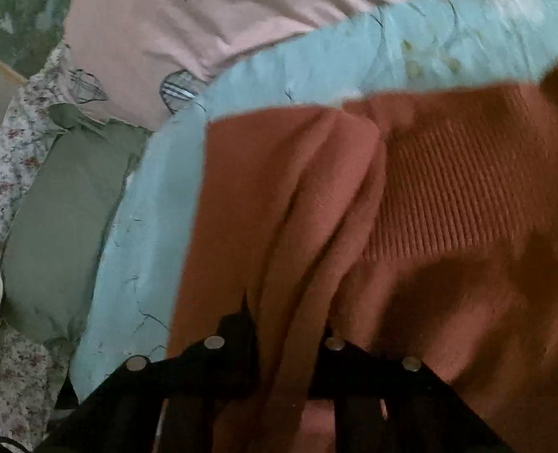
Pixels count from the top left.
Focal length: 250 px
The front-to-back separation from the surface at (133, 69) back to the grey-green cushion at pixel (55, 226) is 0.093 meters.
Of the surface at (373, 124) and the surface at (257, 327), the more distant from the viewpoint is the surface at (373, 124).
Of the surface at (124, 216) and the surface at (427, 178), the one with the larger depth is the surface at (124, 216).
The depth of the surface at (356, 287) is 0.107 meters.
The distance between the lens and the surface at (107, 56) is 0.297 meters.
